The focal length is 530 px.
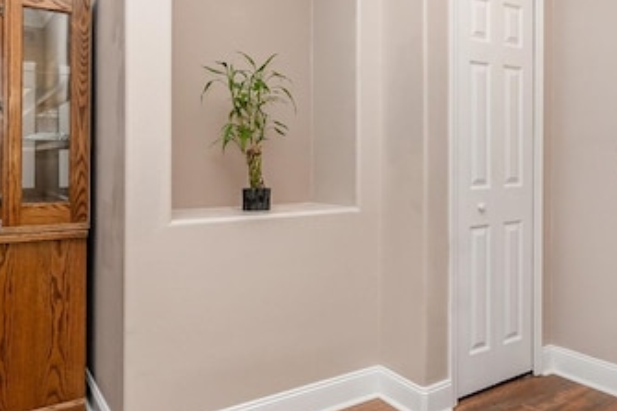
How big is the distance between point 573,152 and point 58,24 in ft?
8.52

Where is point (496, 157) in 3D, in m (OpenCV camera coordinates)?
(0.95, -0.25, 2.61)

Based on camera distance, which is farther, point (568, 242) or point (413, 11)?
point (568, 242)

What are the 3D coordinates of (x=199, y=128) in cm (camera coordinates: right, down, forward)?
(-53, -39, 261)

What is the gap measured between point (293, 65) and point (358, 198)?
2.72ft

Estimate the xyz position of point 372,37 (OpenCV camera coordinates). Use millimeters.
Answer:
(323, -833, 2556)

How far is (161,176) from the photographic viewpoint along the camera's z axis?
2.04 m

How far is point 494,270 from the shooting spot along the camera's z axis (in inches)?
104

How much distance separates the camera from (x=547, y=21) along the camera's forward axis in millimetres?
2744

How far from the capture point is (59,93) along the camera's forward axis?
94.6 inches

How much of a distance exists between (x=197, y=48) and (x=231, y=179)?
665mm

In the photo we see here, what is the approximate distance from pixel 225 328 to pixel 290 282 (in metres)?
0.34

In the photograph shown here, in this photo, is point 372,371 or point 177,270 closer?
point 177,270

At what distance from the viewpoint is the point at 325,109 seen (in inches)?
109

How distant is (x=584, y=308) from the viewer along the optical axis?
272 cm

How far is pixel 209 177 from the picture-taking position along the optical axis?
267 cm

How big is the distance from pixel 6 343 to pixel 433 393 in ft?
6.06

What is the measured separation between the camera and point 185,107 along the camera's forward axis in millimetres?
2567

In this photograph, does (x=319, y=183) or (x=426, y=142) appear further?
(x=319, y=183)

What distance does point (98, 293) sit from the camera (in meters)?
2.42

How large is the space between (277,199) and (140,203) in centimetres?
93
